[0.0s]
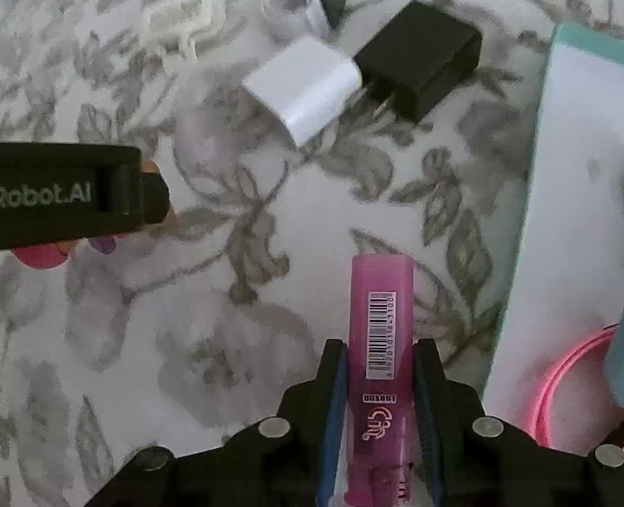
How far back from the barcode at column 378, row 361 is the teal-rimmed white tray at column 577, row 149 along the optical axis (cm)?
The teal-rimmed white tray at column 577, row 149 is farther by 3.7cm.
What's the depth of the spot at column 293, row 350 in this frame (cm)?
It's about 15.6cm away.
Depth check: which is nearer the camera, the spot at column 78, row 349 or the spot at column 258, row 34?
The closer one is the spot at column 78, row 349.
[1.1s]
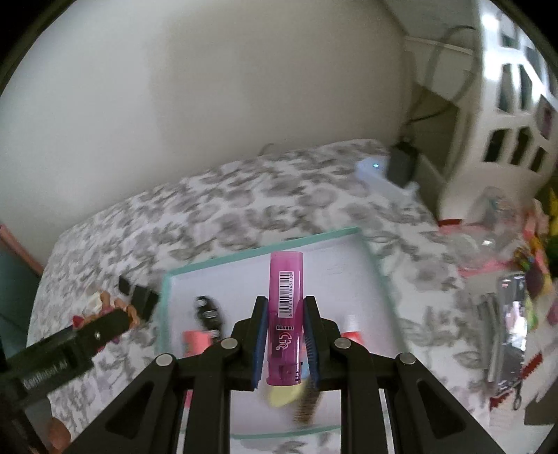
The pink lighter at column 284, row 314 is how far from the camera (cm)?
I'd say 11.5cm.
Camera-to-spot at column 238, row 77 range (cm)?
It's about 34.5cm away.
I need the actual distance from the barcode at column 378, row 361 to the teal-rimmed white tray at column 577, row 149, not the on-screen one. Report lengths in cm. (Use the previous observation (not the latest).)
My estimate is 13.4cm.
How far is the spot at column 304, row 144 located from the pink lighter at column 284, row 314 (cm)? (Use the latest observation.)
They're about 47.2cm apart.
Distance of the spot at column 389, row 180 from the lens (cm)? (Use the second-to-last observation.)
Approximately 17.0cm.
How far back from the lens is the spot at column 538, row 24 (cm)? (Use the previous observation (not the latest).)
The depth is 18.1cm.
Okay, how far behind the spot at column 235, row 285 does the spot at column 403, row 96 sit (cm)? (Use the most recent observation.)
The spot at column 403, row 96 is 8.2cm farther back.
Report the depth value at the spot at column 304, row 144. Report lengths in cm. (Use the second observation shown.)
It's roughly 48.6cm from the lens.
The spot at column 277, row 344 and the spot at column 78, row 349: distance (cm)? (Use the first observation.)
10.9cm or so.
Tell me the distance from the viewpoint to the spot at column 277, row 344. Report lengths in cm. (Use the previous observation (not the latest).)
Maybe 15.8cm.
